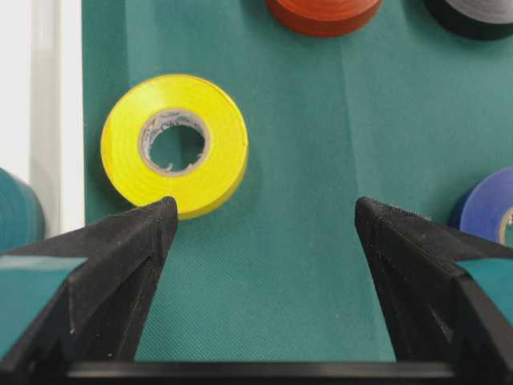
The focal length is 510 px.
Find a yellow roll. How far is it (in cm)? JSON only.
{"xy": [168, 100], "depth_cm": 26.1}
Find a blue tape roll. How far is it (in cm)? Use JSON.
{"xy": [22, 220], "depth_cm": 24.1}
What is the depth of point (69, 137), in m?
0.23
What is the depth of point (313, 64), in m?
0.28
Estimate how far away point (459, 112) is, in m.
0.28
